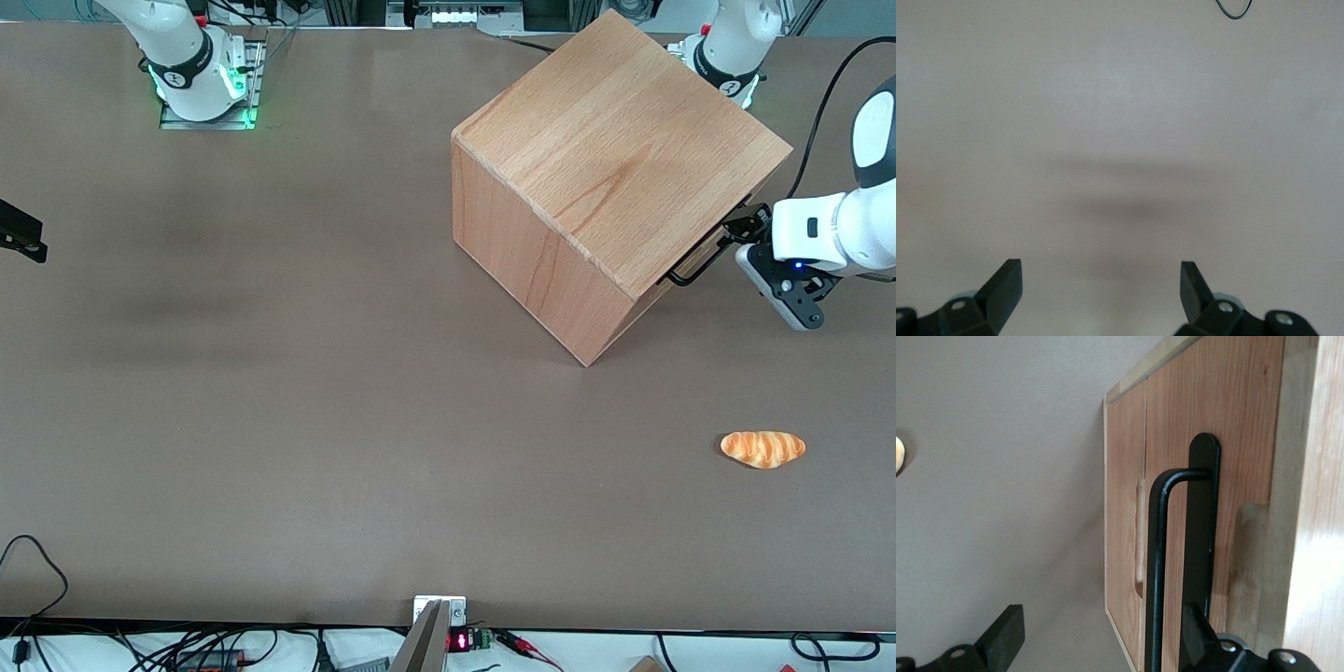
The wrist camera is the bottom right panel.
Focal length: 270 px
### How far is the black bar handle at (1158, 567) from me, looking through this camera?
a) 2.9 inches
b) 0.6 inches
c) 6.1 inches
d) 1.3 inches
c

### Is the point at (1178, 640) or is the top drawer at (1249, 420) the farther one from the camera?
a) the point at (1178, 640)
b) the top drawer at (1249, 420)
a

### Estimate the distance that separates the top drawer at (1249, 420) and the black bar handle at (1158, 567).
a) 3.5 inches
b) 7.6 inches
a

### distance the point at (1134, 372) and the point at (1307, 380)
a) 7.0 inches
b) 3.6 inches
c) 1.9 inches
a

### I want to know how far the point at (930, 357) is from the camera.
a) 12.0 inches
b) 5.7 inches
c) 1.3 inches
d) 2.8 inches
a

